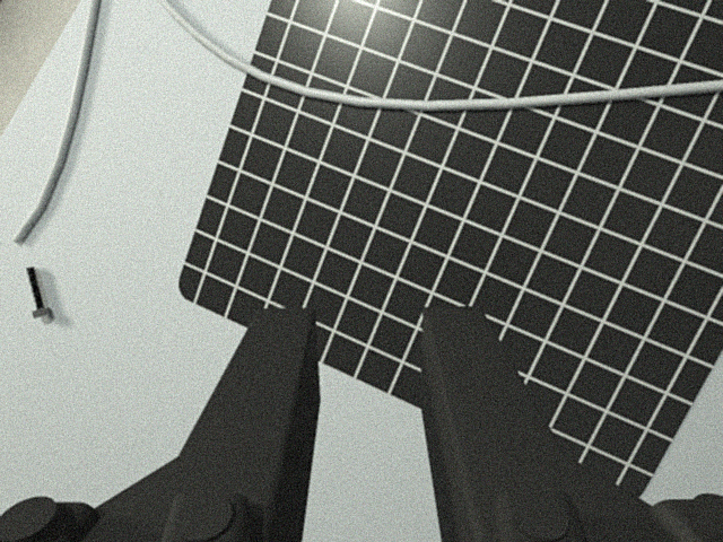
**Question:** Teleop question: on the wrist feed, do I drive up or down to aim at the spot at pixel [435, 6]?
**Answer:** up

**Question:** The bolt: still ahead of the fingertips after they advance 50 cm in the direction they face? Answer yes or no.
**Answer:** no

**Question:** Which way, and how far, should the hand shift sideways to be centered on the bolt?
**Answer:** left 21.8 cm

